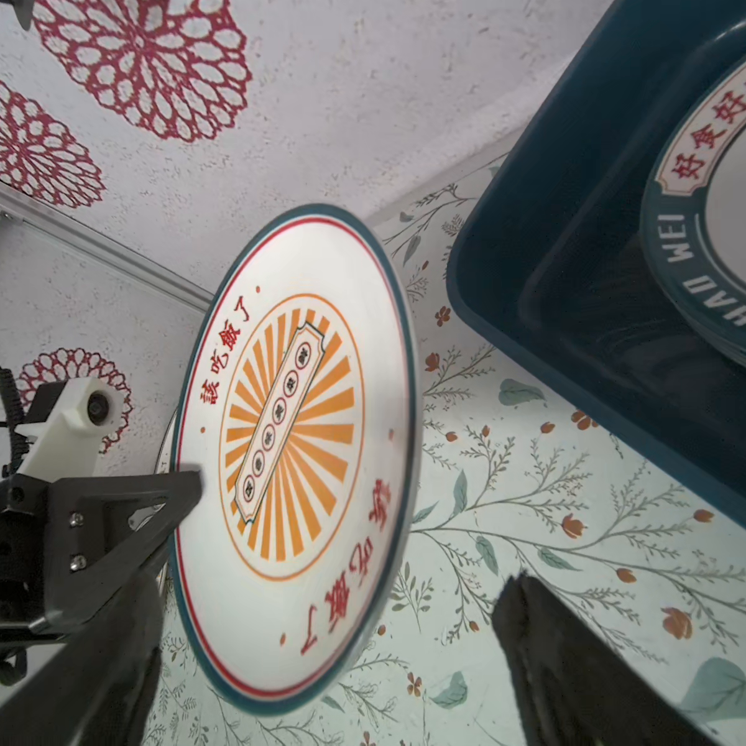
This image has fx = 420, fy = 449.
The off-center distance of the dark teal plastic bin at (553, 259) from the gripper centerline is 150 mm to the right.
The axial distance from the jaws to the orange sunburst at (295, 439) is 74 mm.
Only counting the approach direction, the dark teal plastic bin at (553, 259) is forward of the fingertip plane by 220 mm.
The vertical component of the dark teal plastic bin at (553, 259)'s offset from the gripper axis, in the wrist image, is 18 mm up.
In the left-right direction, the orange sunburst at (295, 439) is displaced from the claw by 15 mm to the left.
